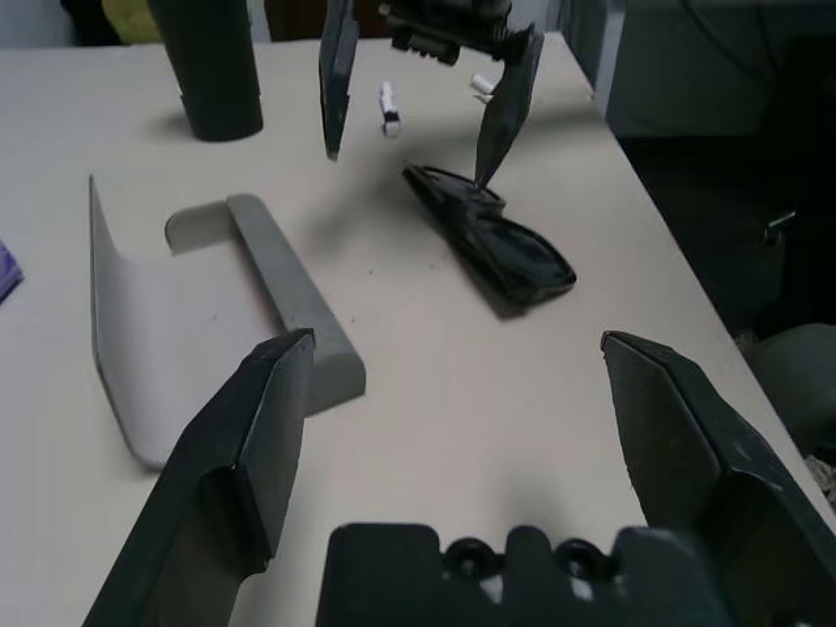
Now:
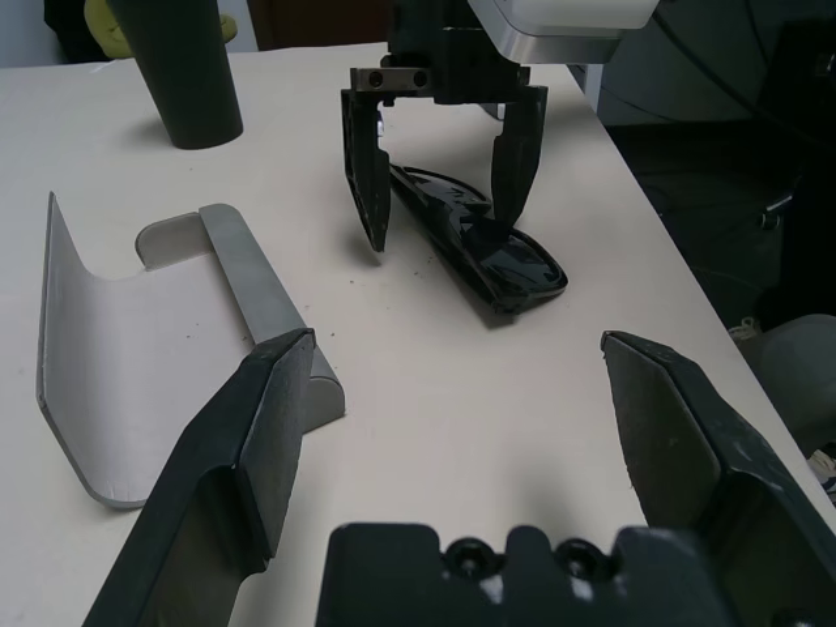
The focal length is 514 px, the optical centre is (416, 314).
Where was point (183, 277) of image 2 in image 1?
[209, 262]
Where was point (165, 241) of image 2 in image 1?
[192, 227]
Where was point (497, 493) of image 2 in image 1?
[506, 468]
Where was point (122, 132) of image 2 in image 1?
[147, 123]
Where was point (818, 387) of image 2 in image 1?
[811, 393]
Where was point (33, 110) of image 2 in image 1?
[58, 97]
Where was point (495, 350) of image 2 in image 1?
[507, 340]
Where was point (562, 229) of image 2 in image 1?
[572, 231]
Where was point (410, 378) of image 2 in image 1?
[427, 362]
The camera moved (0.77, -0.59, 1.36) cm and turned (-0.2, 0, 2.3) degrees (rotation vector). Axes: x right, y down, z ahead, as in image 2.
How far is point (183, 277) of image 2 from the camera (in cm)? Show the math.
Match in image 1: (209, 262)
Lens distortion: small
Without the rotation = (209, 262) rotated by (0.2, 0, -2.3) degrees = (207, 269)
Disparity in x = 207 - 183 = 24 px
Pixels from centre = 207 - 416 = -209 px
Depth = (focal length * move right - pixels from centre * move ahead) / disparity = (514 * 0.77 - (-209) * 1.36) / 24 = (395.78 - (-284.24)) / 24 = 680.02 / 24 = 28.3 cm
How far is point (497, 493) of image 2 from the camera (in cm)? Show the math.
Match in image 1: (506, 468)
Lens distortion: small
Without the rotation = (506, 468) rotated by (0.2, 0, -2.3) degrees = (512, 462)
Disparity in y = 462 - 493 = -31 px
Pixels from centre = 462 - 314 = 148 px
Depth = (focal length * move down - pixels from centre * move ahead) / disparity = (514 * (-0.59) - 148 * 1.36) / (-31) = (-303.26 - 201.28) / (-31) = -504.54 / (-31) = 16.3 cm
